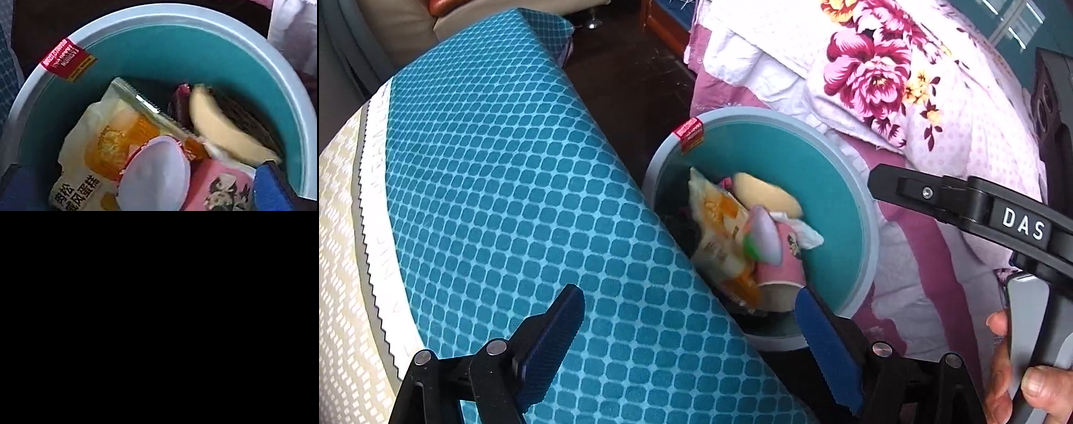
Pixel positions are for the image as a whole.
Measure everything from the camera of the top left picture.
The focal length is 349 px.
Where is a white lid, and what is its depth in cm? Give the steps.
Pixel: (155, 183)
Edges: (122, 171), (188, 189)
Apparent size = sqrt((188 - 122)^2 + (189 - 171)^2) = 68 px
Physical size ≈ 5.3 cm
Depth = focal length * physical size / apparent size = 349 * 5.3 / 68 = 27.2 cm
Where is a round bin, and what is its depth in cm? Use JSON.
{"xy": [310, 121], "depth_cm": 18.5}
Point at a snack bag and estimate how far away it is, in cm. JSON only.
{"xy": [93, 160], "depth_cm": 28.6}
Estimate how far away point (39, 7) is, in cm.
100.4
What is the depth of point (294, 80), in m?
0.196
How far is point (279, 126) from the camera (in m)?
0.236
